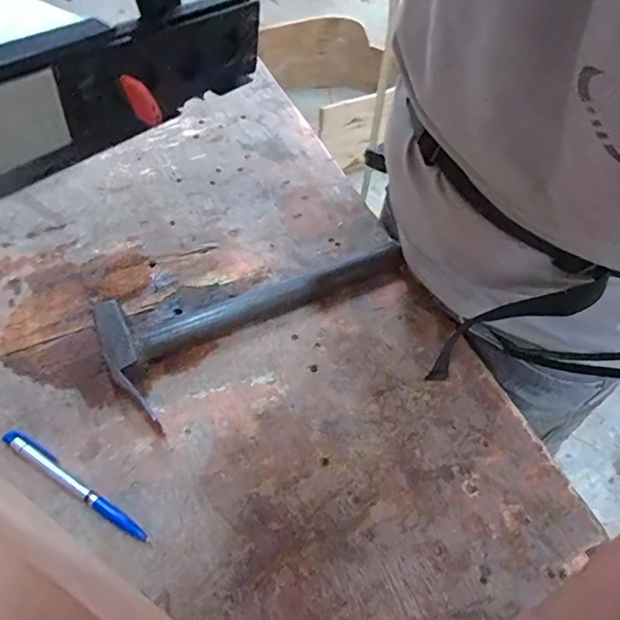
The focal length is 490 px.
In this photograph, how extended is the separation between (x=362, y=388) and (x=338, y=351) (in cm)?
4.2

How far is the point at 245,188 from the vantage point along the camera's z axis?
0.572m

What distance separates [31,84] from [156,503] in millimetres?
295

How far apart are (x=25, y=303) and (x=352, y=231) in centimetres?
33.1

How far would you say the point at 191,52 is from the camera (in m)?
0.252

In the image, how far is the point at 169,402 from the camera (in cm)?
41.9

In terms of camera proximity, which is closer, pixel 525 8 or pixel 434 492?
pixel 525 8

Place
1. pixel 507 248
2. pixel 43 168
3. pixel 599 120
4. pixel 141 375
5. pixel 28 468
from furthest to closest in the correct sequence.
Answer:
pixel 141 375 → pixel 28 468 → pixel 507 248 → pixel 43 168 → pixel 599 120

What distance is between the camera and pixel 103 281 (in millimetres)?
485

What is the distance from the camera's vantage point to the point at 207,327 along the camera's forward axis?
17.52 inches

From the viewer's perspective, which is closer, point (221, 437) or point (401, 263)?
point (221, 437)

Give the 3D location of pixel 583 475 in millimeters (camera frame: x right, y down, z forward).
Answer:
(646, 390, 1147)

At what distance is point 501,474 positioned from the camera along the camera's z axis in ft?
1.301

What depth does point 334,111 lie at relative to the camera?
4.816 ft

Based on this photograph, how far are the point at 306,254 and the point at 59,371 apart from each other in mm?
258

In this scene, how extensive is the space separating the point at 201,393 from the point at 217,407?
1.9cm

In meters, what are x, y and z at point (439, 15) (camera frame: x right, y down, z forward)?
(0.065, -0.148, 0.247)

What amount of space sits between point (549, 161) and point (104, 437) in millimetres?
369

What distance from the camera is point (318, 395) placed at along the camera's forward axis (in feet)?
1.408

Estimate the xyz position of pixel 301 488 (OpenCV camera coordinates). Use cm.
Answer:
(-0.6, 14.0, 38.5)

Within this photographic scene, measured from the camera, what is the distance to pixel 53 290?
1.560 feet

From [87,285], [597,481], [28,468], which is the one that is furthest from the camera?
[597,481]

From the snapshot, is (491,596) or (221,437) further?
(221,437)
